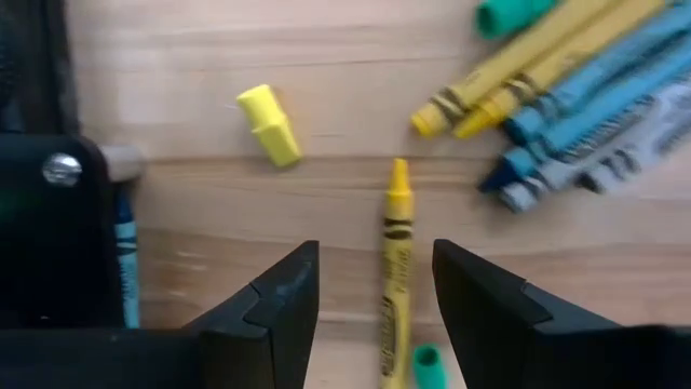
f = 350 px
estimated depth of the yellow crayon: 11 cm
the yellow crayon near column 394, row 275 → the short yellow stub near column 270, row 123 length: 6 cm
